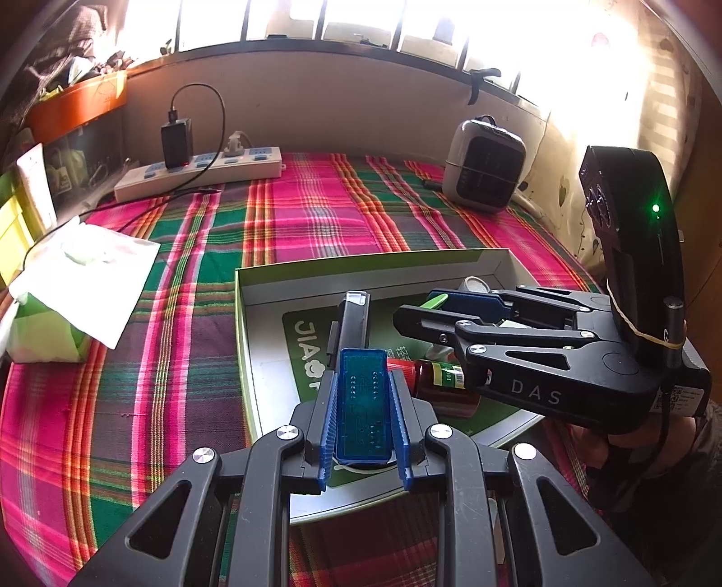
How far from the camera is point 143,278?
0.184 m

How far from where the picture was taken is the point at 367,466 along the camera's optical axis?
5.14 inches

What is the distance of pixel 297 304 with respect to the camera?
0.198 m

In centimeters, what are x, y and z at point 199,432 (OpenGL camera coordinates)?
(-9.1, -7.1, -12.6)

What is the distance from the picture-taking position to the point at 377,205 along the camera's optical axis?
322 millimetres

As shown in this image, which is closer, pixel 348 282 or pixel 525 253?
pixel 348 282

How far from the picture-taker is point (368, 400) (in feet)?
0.374

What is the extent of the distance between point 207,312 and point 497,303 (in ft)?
0.649

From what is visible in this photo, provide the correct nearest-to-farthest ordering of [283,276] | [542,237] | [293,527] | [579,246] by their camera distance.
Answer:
[293,527] < [283,276] < [542,237] < [579,246]

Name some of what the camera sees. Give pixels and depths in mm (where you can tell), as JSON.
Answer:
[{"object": "tissue pack", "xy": [77, 276]}, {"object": "shallow green-rimmed box", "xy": [361, 267], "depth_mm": 200}, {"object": "plaid cloth", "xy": [293, 217], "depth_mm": 278}, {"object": "translucent blue plastic module", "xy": [363, 407], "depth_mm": 112}, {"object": "white power strip", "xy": [241, 170], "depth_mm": 317}]

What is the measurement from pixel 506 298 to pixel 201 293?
22.0 cm

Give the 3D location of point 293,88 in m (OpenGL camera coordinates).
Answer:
(-0.122, 0.397, -0.379)

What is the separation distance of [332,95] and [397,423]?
21.06 inches

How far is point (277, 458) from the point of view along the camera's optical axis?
0.068 metres

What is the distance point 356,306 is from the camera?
0.558 ft

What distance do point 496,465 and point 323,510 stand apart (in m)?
0.093

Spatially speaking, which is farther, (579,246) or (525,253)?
(579,246)

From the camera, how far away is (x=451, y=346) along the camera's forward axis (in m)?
0.135
